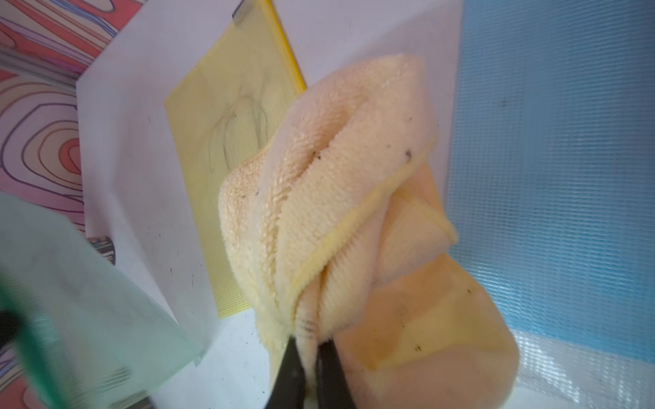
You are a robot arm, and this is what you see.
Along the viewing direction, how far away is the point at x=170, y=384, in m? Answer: Approximately 0.365 metres.
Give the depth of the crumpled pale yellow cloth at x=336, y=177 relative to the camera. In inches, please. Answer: It's 2.9 inches away.
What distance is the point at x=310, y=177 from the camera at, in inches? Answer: Maybe 2.9 inches.
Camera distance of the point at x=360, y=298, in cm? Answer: 7.6 centimetres from the camera.
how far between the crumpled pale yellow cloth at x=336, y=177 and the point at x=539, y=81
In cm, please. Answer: approx 20.0 centimetres
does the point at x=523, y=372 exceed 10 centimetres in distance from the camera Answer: Yes.
